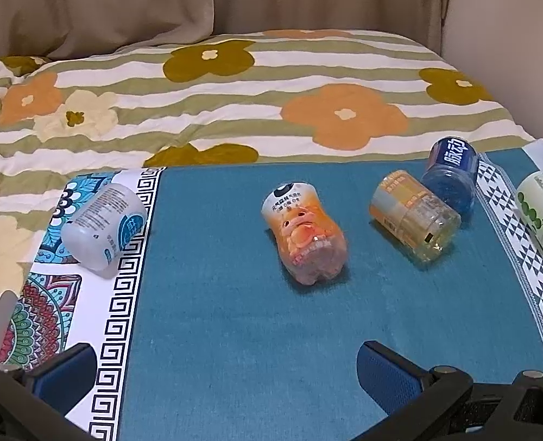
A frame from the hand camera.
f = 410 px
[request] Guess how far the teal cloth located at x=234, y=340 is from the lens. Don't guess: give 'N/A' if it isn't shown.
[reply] Roughly 0.348 m.
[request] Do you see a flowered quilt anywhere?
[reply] yes
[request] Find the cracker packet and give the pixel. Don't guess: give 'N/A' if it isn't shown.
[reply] N/A
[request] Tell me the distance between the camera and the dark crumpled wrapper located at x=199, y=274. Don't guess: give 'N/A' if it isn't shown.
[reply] N/A
